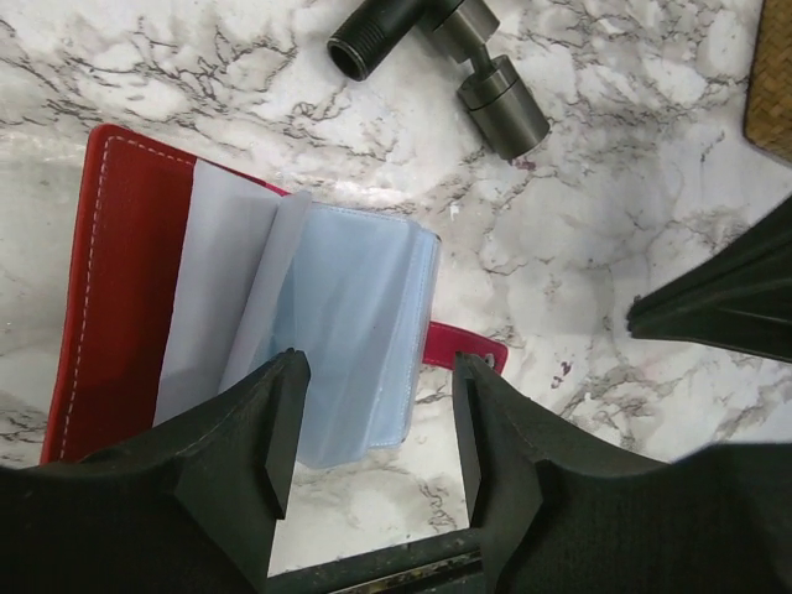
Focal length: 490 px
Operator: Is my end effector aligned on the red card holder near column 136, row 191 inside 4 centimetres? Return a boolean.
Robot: false
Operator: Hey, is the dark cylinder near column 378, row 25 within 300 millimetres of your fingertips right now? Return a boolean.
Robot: true
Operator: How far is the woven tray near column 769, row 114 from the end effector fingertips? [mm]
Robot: 391 millimetres
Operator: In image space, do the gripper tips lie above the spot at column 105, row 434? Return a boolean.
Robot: true
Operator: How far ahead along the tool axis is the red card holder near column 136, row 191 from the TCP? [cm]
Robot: 2 centimetres
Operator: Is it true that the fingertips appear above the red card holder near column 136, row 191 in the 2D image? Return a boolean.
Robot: false
